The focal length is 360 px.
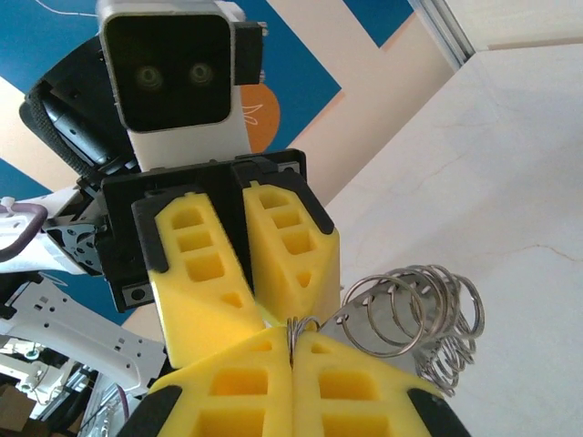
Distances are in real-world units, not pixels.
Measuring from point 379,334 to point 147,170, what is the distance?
11.5 cm

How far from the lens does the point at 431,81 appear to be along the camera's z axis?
0.78 meters

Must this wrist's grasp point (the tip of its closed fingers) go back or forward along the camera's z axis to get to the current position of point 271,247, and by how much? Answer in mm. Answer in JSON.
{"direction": "forward", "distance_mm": 24}

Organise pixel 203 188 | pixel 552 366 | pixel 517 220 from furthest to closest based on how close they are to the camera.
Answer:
1. pixel 517 220
2. pixel 552 366
3. pixel 203 188

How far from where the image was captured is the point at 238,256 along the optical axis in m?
0.17

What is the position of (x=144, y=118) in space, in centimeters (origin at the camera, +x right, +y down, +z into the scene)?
(-5.7, -3.9, 13.9)

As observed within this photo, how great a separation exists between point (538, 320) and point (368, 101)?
553 mm

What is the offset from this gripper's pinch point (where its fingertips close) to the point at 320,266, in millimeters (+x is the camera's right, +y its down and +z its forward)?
(8, -19, 19)

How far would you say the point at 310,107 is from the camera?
73.3cm

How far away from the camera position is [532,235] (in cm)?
38.2

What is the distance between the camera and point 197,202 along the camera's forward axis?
131 millimetres

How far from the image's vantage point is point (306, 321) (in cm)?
9.5

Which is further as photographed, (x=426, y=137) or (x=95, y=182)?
(x=426, y=137)

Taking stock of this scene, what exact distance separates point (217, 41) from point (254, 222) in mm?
67

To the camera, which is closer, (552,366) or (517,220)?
(552,366)

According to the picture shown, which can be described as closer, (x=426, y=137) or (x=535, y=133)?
(x=535, y=133)

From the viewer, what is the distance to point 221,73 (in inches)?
5.36

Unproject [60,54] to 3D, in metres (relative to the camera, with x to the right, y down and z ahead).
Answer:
(-0.391, -0.281, 0.604)

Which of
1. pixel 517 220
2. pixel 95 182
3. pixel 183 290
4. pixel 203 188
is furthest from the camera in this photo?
pixel 517 220

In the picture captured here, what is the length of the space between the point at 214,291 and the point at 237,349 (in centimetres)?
2.7

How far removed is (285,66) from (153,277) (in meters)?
0.67

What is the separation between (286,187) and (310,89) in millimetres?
627

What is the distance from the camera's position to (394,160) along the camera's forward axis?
0.67 meters

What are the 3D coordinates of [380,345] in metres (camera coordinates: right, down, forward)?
(0.025, 0.035, 0.098)

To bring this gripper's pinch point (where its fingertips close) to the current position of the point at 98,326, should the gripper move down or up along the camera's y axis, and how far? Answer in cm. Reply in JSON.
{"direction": "down", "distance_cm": 10.7}

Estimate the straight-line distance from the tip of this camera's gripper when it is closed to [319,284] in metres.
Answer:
0.02

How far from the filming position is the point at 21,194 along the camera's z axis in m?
0.67
